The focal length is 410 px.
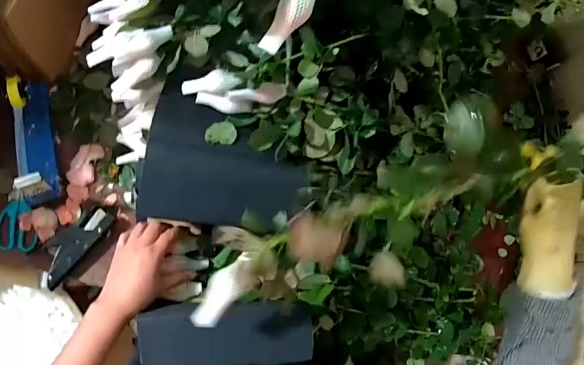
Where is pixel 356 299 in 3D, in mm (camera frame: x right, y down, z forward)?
(106, 189, 641)

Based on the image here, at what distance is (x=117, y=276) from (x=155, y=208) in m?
0.12

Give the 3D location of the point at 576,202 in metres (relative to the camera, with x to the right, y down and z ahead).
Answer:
(0.310, 0.008, 0.364)

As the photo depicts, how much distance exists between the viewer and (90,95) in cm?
63.8

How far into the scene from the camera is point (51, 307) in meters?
1.01

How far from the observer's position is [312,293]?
1.907ft

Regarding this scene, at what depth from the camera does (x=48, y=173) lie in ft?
1.84

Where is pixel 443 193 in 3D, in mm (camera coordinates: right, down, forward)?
(123, 6, 315)

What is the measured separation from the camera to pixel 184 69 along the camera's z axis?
0.59 m

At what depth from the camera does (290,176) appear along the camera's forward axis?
2.047 ft

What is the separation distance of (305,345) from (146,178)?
0.32 meters

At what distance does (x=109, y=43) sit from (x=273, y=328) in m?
0.44

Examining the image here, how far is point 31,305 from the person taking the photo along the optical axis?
98.7cm

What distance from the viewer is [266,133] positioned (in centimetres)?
61.5

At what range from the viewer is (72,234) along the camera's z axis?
22.18 inches
